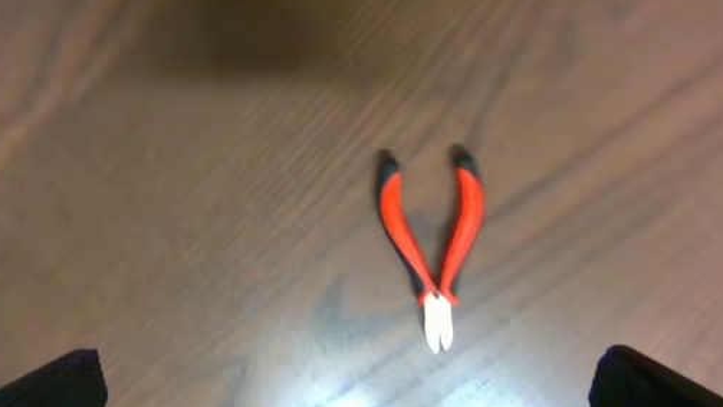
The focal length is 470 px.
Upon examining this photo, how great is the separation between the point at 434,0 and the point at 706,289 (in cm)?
22.4

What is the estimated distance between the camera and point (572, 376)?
8.9 centimetres

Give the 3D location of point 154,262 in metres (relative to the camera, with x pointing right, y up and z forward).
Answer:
(-0.122, -0.035, 0.263)

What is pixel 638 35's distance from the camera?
0.27m

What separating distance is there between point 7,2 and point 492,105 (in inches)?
11.17

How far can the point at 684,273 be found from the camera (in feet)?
0.91

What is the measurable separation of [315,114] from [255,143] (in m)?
0.04

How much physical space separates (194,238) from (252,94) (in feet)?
0.29

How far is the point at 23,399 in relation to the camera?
68 millimetres

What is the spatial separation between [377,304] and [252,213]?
89mm

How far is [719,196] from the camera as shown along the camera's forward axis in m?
0.28

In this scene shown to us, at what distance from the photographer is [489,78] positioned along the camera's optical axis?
0.27 metres

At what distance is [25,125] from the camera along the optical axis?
257mm

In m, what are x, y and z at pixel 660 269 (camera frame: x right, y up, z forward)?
(0.169, -0.038, 0.277)

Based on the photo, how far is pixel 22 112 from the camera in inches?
10.12

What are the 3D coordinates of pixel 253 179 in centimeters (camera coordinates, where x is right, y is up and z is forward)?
(-6.2, 1.4, 26.4)

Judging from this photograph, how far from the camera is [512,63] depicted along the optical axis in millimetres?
269

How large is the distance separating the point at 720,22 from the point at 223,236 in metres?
0.30
